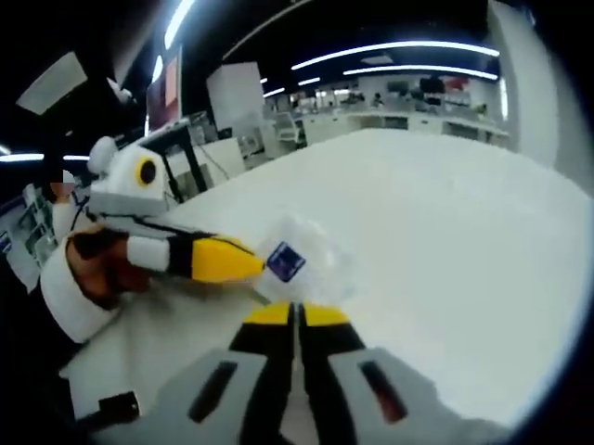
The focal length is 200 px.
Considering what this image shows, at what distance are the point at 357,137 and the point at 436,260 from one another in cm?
61.5

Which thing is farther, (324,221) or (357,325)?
(324,221)

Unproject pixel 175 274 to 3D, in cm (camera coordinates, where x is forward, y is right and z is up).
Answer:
(11.5, -8.5, -3.9)

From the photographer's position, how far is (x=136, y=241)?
0.102m

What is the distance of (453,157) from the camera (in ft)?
1.118

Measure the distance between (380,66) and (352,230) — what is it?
525.1 centimetres

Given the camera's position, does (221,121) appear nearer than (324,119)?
No

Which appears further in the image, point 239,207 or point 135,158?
point 239,207

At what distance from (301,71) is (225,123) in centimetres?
246.1

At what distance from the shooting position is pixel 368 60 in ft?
10.831

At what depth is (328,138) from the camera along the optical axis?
8.568ft

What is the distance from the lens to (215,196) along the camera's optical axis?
1.245 feet

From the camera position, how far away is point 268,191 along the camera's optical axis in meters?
0.335

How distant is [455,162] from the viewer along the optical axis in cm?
31.1

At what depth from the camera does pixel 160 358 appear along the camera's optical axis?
3.79 inches

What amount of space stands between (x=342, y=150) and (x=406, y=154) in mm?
176

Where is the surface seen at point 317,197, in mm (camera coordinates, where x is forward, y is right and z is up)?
(278, 31, 33)

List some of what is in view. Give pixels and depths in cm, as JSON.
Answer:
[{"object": "blue label", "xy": [286, 260], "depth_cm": 13.3}, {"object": "counter", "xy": [445, 222], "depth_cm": 16.8}]
